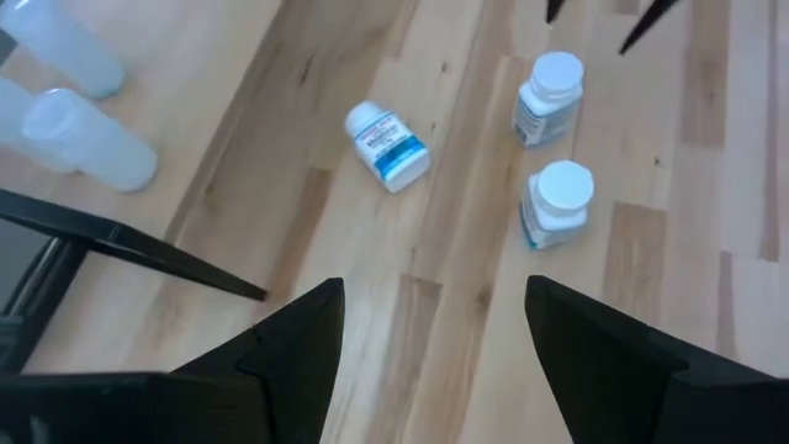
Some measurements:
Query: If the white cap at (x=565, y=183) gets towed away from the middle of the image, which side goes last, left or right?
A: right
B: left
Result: B
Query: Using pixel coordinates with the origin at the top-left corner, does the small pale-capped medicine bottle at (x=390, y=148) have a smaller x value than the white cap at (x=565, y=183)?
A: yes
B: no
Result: A
